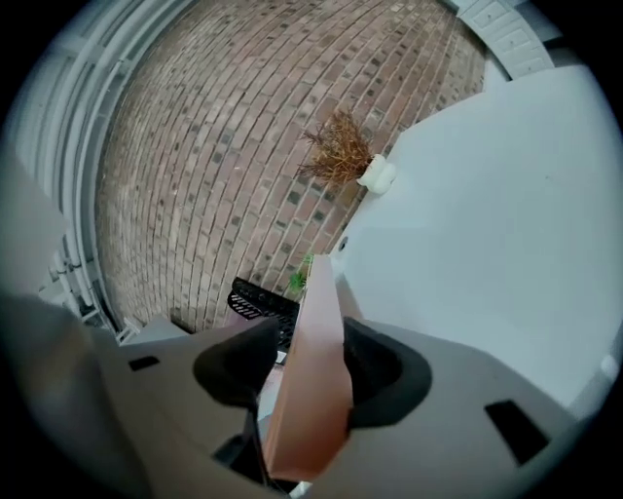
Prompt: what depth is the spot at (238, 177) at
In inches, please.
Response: The spot at (238, 177) sits 19.6 inches from the camera.

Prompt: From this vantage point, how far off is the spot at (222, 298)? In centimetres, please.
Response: From where the picture was taken, the spot at (222, 298) is about 66.9 centimetres away.

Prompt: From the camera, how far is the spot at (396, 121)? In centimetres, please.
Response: The spot at (396, 121) sits 42.7 centimetres from the camera.

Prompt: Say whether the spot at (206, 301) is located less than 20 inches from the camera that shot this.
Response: No.

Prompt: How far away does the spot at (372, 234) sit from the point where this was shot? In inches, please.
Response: The distance from the camera to the spot at (372, 234) is 13.6 inches.

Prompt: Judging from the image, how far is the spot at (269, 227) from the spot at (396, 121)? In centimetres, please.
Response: The vector from the spot at (269, 227) to the spot at (396, 121) has a length of 67.3 centimetres.

